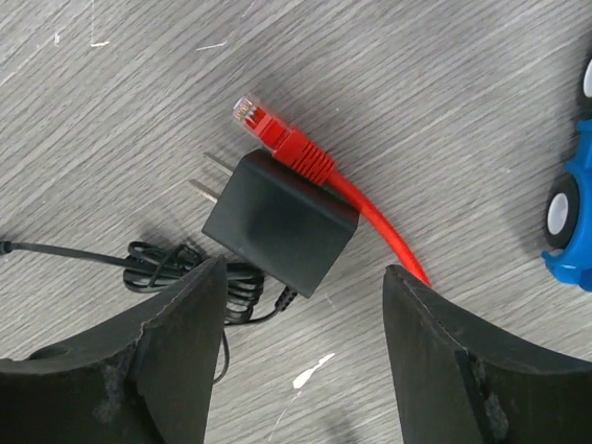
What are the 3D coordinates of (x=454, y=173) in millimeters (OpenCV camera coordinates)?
(62, -19, 173)

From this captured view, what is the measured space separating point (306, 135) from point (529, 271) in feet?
0.345

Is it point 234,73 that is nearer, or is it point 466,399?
point 466,399

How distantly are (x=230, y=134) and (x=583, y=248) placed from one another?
13.5 cm

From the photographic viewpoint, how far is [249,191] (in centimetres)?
16.6

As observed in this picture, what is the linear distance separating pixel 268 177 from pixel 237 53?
52 millimetres

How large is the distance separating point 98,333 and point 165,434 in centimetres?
2.4

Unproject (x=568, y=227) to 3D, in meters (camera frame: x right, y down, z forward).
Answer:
(0.093, 0.002, 0.150)

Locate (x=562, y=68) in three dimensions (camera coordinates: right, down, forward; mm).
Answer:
(95, -55, 157)

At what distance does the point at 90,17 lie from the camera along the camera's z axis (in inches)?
7.16

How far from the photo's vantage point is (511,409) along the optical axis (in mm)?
52

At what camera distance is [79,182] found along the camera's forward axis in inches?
7.98

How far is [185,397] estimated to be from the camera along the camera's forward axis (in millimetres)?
104

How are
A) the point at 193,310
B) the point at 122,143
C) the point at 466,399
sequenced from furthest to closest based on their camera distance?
1. the point at 122,143
2. the point at 193,310
3. the point at 466,399

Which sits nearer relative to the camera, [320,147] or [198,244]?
[320,147]

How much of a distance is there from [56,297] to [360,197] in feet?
0.511

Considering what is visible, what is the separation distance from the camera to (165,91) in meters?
0.185

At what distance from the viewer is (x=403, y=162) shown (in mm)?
176

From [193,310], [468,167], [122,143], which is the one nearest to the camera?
[193,310]

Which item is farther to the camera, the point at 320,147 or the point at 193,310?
the point at 320,147

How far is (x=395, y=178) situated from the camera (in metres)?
0.178

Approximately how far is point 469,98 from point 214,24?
0.331ft

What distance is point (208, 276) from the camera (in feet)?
0.419
